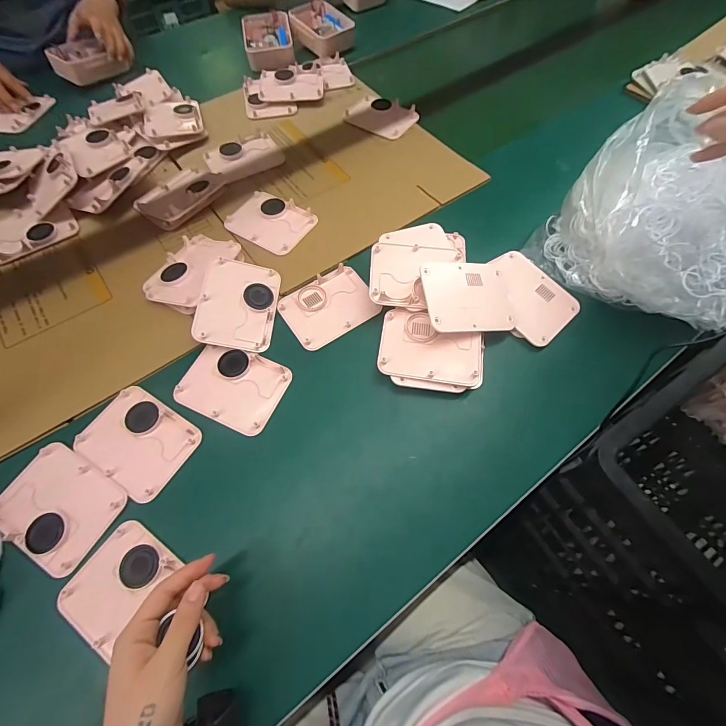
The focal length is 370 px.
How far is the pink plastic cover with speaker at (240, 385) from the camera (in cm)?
46.9
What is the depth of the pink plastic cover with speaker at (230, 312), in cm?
49.9
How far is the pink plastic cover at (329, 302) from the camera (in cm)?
52.2
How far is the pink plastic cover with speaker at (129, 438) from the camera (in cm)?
43.7
